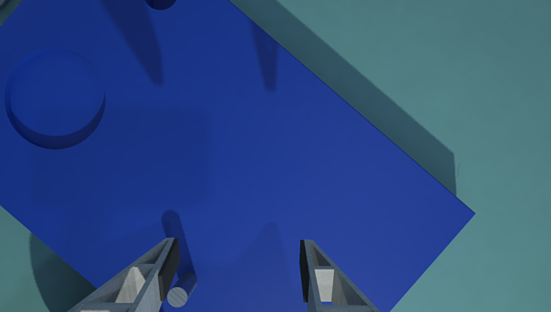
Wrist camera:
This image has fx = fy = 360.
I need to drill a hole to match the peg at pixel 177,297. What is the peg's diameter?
0.8 centimetres
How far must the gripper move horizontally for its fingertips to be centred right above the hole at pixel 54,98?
10.5 centimetres
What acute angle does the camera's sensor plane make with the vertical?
89 degrees
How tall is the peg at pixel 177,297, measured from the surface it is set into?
1.8 centimetres
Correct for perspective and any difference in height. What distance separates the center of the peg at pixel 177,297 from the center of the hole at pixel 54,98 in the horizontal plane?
10.2 centimetres
